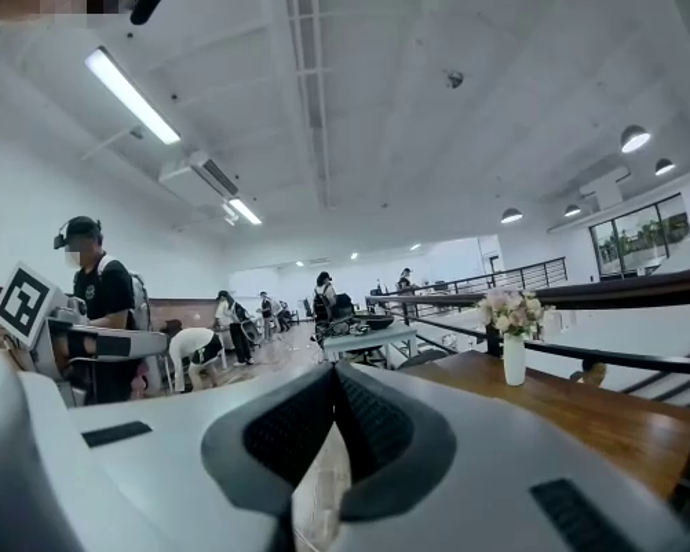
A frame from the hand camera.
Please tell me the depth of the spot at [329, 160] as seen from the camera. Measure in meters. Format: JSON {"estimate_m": 3.21}
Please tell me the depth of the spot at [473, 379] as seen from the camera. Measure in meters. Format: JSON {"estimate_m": 0.68}
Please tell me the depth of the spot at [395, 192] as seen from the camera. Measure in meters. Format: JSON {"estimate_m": 4.40}
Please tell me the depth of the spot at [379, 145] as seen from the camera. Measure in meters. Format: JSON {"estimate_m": 3.00}
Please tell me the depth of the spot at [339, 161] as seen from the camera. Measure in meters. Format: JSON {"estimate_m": 3.28}
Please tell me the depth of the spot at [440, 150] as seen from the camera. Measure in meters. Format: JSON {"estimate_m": 3.13}
